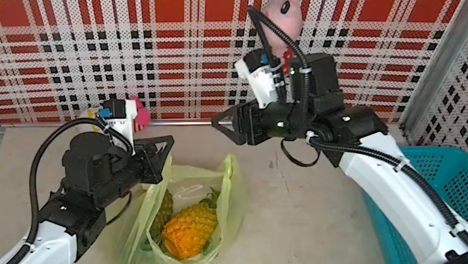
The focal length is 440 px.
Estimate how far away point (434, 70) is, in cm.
110.7
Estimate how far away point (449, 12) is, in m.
1.011
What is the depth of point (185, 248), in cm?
91.1
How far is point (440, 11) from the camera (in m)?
1.014
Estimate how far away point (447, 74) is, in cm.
110.1
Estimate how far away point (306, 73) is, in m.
0.624
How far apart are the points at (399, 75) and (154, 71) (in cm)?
64.5
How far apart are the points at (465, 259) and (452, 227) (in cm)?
3.6
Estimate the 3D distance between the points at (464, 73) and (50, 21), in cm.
98.3
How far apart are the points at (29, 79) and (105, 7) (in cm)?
30.9
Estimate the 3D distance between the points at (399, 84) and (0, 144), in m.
1.098
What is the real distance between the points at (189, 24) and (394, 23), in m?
0.484
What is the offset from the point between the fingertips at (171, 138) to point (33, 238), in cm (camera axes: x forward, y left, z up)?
-22.9, 17.0, -14.2
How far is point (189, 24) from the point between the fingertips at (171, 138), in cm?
39.4
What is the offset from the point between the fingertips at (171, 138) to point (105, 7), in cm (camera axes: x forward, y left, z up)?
21.5, 15.6, 31.3
